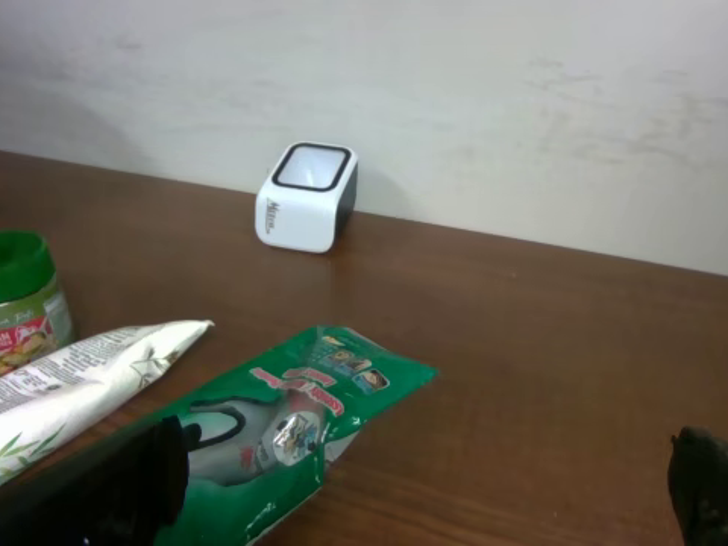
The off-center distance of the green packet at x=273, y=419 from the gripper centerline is 8.5 cm left.
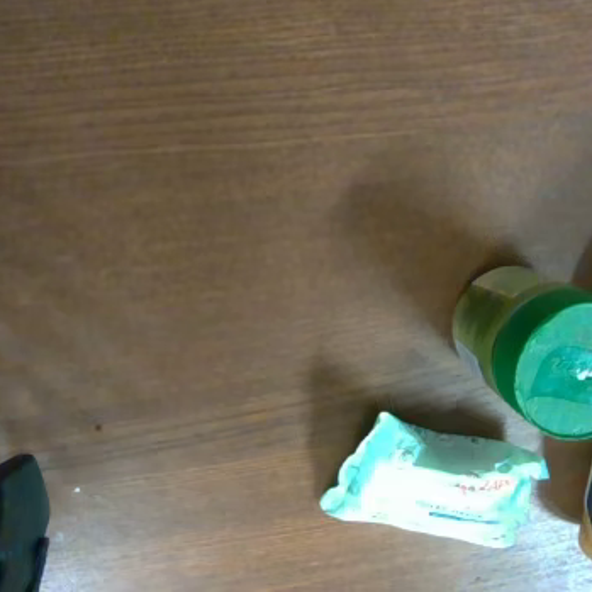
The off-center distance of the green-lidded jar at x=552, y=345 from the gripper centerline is 10.0 cm right.
